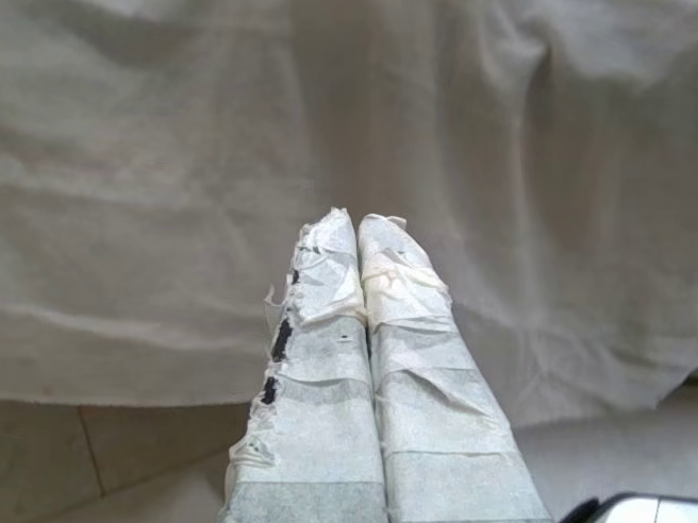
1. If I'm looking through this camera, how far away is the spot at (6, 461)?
70.1 centimeters
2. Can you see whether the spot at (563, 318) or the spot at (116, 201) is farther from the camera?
The spot at (563, 318)
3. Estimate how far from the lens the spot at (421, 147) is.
42.0 centimeters
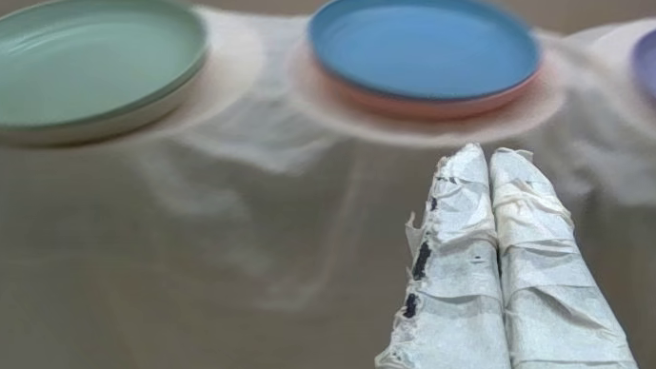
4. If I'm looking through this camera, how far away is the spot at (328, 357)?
45.1 centimeters
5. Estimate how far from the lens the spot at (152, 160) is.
45.5 centimeters
